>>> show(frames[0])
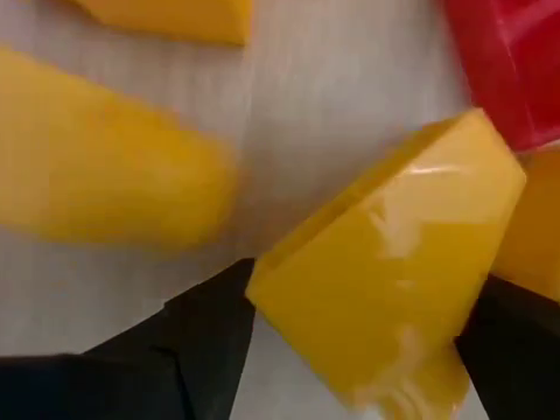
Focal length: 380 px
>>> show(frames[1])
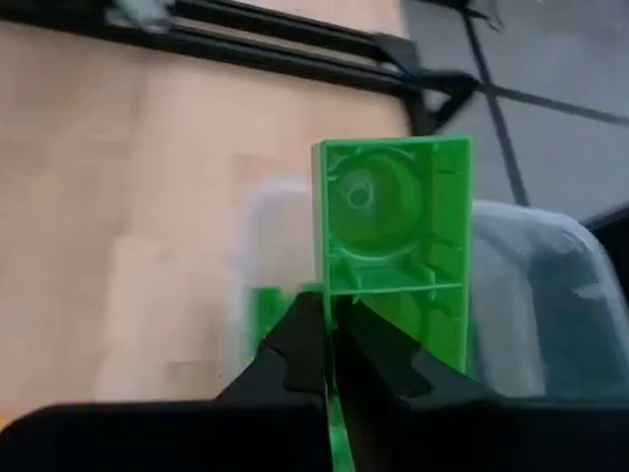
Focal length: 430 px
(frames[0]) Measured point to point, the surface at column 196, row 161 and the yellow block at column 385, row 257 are 5 cm apart.
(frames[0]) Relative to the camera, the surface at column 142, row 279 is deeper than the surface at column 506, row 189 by 4 cm.
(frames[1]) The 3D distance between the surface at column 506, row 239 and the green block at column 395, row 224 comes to 22 cm.
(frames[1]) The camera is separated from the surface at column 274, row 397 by 6 cm.
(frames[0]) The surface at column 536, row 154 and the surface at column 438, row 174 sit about 4 cm from each other.
